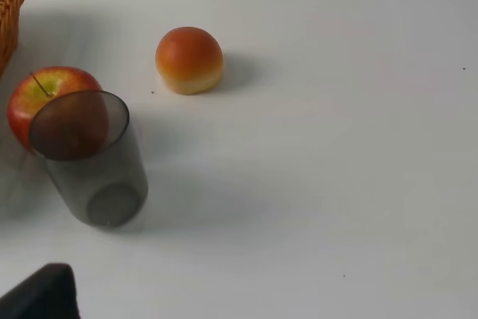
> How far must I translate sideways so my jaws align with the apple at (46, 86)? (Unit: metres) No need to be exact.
It comes to 0.18 metres left.
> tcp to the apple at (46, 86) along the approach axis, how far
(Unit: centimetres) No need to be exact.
Estimated 33 centimetres.
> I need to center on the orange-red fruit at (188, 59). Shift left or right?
Looks like left.
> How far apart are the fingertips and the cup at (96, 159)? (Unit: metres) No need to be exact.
I'd put it at 0.27 metres.
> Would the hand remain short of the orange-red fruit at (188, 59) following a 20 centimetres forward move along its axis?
Yes
